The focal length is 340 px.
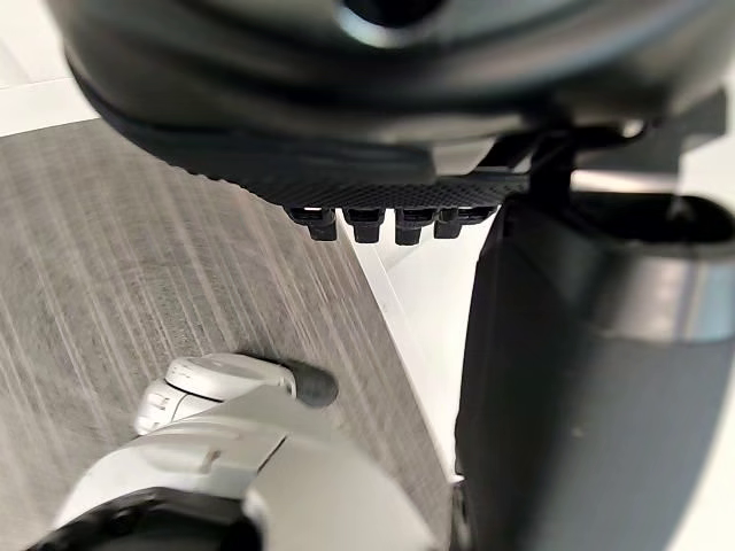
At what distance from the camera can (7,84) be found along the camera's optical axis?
446mm

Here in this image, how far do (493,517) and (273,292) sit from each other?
0.598 metres

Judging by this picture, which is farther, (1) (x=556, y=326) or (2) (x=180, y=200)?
(2) (x=180, y=200)

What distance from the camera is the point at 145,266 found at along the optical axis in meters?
0.556

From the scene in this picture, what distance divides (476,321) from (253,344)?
1.914ft

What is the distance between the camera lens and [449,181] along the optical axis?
6.3 cm

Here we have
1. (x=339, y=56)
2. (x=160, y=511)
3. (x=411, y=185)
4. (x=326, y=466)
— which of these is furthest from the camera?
(x=326, y=466)

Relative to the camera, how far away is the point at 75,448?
0.484 metres

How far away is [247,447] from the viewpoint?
157mm

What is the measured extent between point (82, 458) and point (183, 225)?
0.372 meters

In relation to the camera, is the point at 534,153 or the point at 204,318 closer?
the point at 534,153

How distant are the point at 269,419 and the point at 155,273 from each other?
1.475ft

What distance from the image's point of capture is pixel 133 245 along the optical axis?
557mm

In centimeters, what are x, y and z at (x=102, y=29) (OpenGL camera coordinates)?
(-3.6, 3.4, -4.4)

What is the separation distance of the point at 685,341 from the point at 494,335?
0.024m

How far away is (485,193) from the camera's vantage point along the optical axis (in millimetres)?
68

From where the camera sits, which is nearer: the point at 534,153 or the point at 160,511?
the point at 534,153

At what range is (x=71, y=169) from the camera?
1.783 ft

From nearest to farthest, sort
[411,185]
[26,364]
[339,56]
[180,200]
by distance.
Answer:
[339,56], [411,185], [26,364], [180,200]

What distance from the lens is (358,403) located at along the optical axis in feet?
2.074

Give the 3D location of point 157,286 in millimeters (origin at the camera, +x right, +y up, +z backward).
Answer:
(-359, 12, -557)

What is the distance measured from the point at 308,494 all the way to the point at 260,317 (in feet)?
1.641

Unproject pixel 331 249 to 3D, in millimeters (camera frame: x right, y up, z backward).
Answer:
(-97, 85, -667)
